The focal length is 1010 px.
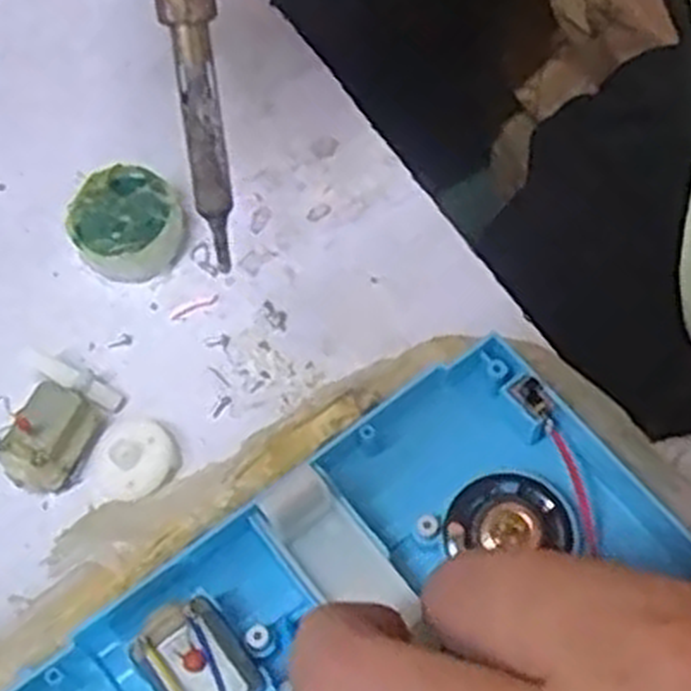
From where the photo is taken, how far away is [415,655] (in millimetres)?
157

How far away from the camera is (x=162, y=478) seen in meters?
0.275

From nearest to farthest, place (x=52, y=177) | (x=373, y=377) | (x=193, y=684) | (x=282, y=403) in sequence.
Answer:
(x=193, y=684)
(x=373, y=377)
(x=282, y=403)
(x=52, y=177)

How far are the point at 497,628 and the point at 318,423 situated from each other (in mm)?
84

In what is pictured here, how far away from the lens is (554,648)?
15.4 cm

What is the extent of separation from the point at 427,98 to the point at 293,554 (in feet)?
2.947

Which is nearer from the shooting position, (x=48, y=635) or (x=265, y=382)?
(x=48, y=635)

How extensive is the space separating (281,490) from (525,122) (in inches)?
35.49

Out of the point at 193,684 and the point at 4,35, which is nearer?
the point at 193,684

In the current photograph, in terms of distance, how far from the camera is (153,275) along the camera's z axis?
0.307 meters

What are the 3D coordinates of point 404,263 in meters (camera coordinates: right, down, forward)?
(0.018, -0.025, 0.303)

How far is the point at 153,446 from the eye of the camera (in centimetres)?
27.6

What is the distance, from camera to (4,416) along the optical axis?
0.952 feet

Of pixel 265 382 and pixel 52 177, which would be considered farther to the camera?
pixel 52 177

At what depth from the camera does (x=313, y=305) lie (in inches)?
11.79

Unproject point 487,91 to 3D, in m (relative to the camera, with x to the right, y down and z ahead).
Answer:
(0.151, -0.270, 1.071)

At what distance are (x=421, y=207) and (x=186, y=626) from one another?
15.4cm

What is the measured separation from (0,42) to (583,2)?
55.0cm

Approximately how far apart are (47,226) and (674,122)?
23.0cm

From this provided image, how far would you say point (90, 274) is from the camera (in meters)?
0.309

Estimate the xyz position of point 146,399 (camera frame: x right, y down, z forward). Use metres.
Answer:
(-0.057, 0.015, 0.288)

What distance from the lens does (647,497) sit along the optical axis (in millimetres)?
229

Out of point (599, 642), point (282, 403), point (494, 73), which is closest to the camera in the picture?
point (599, 642)
